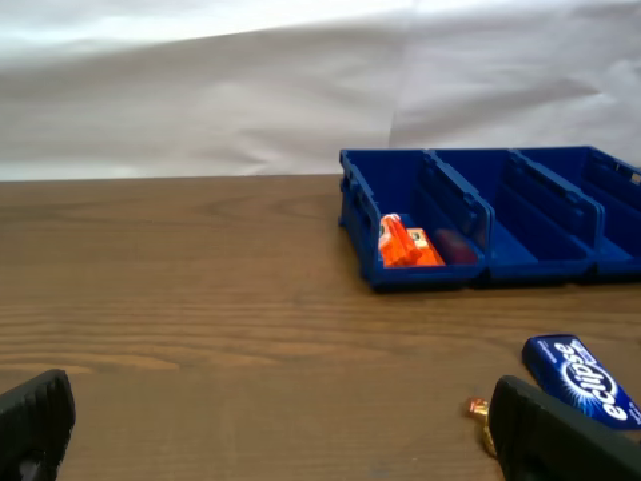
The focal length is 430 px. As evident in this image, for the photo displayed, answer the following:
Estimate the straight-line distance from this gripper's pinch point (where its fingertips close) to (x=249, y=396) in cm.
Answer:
21.4

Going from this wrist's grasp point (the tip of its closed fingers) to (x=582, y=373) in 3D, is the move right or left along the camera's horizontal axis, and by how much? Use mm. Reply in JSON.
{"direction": "right", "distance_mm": 183}

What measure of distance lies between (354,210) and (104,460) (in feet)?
0.966

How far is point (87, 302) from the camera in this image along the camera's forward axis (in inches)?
14.11

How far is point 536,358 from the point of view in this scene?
325mm

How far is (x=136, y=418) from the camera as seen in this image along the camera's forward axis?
0.270 meters

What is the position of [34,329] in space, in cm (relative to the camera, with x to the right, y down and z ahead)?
(-23.2, 7.2, 32.5)

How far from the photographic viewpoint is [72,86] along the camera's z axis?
497mm

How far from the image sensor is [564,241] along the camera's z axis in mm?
423

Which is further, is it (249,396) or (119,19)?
(119,19)

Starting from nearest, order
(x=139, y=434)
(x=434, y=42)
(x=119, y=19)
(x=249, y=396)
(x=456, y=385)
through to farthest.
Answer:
1. (x=139, y=434)
2. (x=249, y=396)
3. (x=456, y=385)
4. (x=119, y=19)
5. (x=434, y=42)

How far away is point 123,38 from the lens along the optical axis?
1.572 ft

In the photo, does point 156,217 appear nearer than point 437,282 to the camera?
No

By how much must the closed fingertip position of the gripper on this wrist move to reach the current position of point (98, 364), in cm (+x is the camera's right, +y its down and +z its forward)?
(-15.4, 5.6, 20.7)

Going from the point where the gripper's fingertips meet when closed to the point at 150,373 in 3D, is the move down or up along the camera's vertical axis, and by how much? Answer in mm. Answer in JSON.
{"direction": "down", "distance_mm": 60}

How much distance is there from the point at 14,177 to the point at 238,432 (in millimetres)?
498

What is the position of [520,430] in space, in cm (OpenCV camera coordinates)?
(3.7, 3.5, 8.4)

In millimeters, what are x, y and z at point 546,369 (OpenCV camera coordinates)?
(154, 88, 313)

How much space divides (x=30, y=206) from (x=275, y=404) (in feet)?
1.349

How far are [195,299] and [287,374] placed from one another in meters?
0.114

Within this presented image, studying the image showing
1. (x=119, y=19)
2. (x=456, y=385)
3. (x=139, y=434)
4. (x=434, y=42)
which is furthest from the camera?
(x=434, y=42)

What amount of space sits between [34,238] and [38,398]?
1.431ft

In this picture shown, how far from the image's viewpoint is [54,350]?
0.310m

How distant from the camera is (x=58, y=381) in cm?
8.9

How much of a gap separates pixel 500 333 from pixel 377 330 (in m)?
0.100

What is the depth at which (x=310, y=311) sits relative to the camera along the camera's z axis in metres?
0.372

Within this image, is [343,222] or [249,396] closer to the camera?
[249,396]
